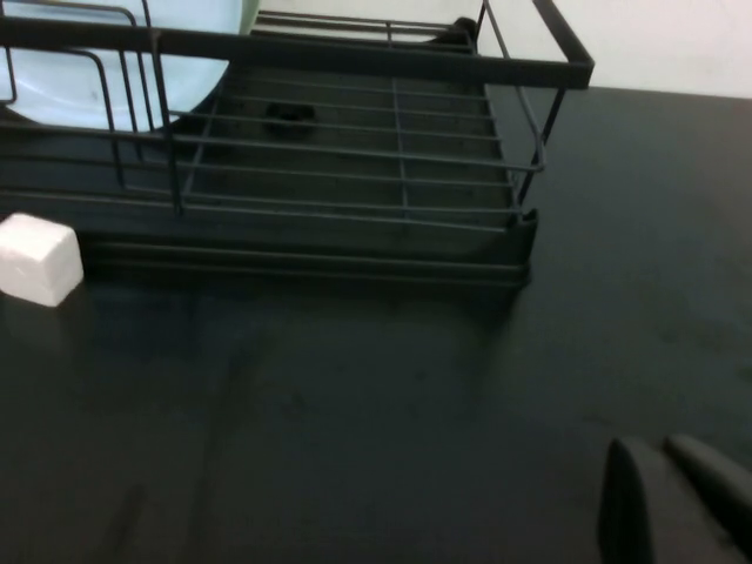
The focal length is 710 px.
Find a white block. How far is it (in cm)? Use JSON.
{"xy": [40, 255], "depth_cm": 34.5}
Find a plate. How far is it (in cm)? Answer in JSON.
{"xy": [59, 85], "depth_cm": 46.5}
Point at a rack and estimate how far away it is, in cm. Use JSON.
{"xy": [343, 153], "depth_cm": 46.7}
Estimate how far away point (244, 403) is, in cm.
32.8
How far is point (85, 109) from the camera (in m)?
0.463
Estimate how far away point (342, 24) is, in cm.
65.0
